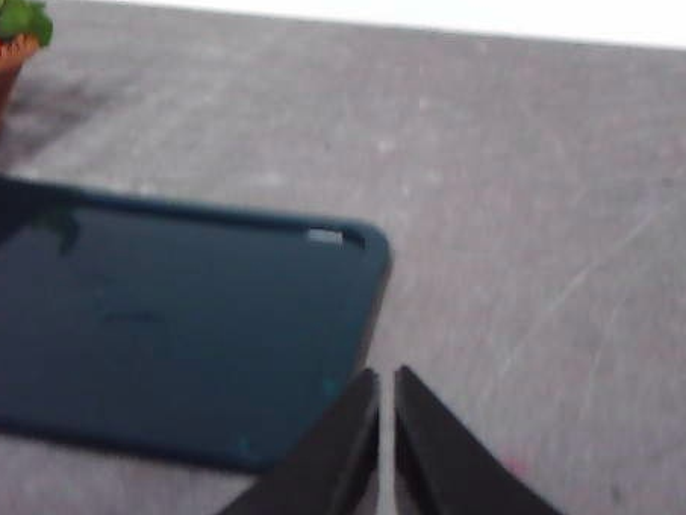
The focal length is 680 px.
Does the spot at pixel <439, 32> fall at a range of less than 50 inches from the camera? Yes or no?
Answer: Yes
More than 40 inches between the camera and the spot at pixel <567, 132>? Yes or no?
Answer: No
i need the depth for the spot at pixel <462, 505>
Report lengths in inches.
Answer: Its depth is about 3.0 inches.
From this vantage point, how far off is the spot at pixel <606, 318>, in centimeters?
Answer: About 32.9 centimeters.
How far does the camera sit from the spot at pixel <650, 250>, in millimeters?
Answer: Close to 377 millimeters.
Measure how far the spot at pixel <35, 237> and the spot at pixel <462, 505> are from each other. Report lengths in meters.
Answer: I'd say 0.352 meters.
